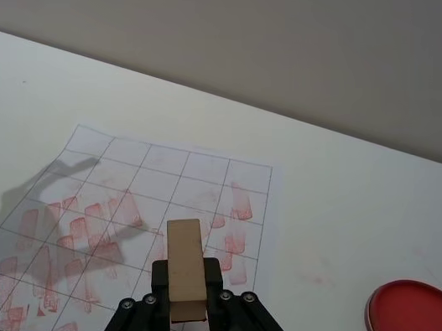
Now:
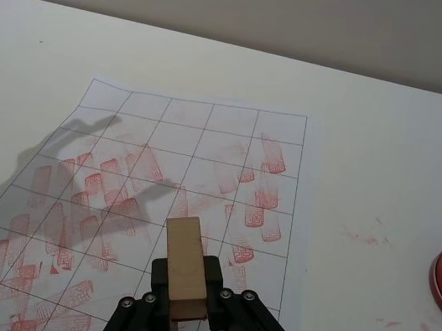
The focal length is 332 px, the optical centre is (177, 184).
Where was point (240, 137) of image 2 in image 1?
[212, 185]
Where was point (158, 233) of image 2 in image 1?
[138, 276]
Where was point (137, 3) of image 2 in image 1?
[119, 48]
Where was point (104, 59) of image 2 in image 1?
[88, 104]
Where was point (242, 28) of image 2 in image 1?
[216, 77]
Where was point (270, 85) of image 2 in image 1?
[240, 134]
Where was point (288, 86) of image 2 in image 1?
[257, 136]
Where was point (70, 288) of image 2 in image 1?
[55, 330]
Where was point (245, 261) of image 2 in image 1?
hidden
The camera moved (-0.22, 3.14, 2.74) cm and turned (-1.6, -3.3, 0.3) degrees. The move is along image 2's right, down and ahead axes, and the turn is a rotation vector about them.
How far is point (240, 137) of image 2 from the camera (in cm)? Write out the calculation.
Same point in image 1: (212, 185)
Lens distortion: small
With the camera's turn undone = (212, 185) rotated by (1.6, 3.3, -0.3) degrees = (231, 175)
Disparity in y = 175 - 137 = 38 px
Pixels from centre = 175 - 184 = -9 px
Depth = (focal length * move down - pixels from centre * move ahead) / disparity = (332 * 3.14 - (-9) * 2.74) / 38 = (1042.48 - (-24.66)) / 38 = 1067.14 / 38 = 28.1 cm
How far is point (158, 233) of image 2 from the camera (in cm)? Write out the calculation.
Same point in image 1: (138, 276)
Lens distortion: small
With the camera's turn undone = (138, 276) rotated by (1.6, 3.3, -0.3) degrees = (158, 266)
Disparity in y = 266 - 233 = 33 px
Pixels from centre = 266 - 184 = 82 px
Depth = (focal length * move down - pixels from centre * move ahead) / disparity = (332 * 3.14 - 82 * 2.74) / 33 = (1042.48 - 224.68) / 33 = 817.8 / 33 = 24.8 cm
